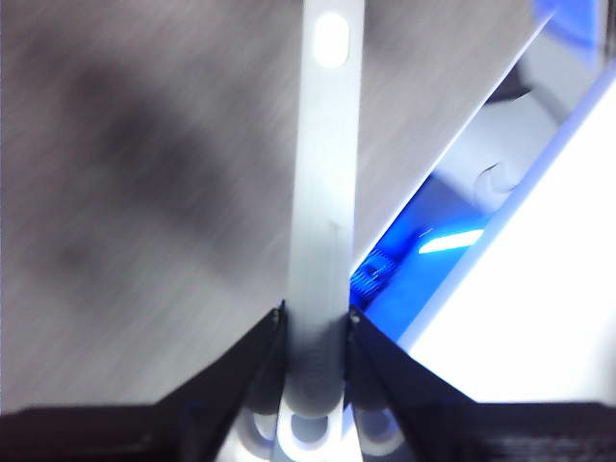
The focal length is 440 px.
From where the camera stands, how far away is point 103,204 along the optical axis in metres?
0.22

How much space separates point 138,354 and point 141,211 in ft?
0.23

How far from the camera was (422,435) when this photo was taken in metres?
0.07

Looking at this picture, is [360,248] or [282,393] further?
[360,248]

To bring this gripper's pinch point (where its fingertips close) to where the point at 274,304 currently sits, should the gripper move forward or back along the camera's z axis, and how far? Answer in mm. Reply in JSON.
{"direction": "forward", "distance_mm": 94}

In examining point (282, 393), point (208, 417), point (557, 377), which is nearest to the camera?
point (208, 417)

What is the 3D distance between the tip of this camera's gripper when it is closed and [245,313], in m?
0.10

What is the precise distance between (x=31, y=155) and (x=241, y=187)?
0.10 meters

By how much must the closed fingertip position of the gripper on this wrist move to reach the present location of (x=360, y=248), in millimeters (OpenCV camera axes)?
(24, -18, 99)

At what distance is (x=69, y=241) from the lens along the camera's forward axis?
214mm

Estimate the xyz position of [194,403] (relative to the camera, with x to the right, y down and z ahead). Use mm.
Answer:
(-21, 31, 78)

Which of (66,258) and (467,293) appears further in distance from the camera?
(467,293)

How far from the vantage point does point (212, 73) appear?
0.731 feet

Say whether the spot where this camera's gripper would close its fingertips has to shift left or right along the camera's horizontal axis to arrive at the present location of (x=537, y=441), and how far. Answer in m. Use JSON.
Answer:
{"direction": "right", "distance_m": 0.026}

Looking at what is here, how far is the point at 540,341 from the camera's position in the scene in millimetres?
244

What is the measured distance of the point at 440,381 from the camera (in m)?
0.09

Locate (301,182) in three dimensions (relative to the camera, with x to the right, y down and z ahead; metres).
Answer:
(-0.004, -0.013, 0.116)

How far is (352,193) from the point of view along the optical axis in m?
0.12

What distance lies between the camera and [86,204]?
215 millimetres

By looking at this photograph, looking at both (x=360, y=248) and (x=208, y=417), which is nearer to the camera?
(x=208, y=417)

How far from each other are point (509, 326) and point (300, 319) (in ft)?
0.56

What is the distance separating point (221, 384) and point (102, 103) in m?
0.18

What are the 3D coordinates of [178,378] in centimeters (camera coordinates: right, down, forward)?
(-6.9, 7.4, 22.1)

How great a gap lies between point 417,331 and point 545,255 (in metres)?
0.08

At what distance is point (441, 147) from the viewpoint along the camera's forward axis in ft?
0.78

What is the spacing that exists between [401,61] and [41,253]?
8.15 inches

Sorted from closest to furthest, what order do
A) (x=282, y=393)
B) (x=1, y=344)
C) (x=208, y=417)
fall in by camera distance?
1. (x=208, y=417)
2. (x=282, y=393)
3. (x=1, y=344)
